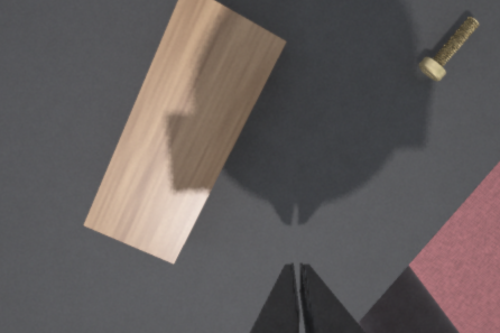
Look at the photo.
### Which way, up or down in its own camera frame, should the end effector shift to point directly at the block at (183, 125)?
It's up.

### Still short of the bolt after the jaws advance 5.4 cm straight ahead?
no

### Which direction and how far sideways to align the fingertips with the bolt?
It comes to 5.3 cm to the right.

